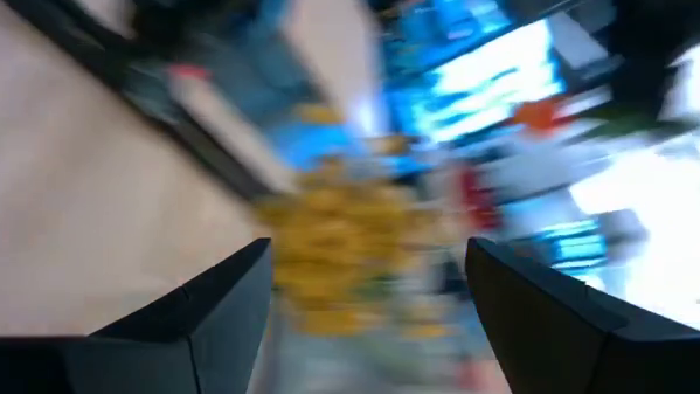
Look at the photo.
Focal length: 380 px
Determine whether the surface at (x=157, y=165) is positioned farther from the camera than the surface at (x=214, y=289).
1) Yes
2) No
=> 1
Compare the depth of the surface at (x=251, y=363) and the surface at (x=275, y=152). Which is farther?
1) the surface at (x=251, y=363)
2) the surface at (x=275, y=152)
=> 2
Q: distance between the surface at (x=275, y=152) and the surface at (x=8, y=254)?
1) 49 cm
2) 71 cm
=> 1
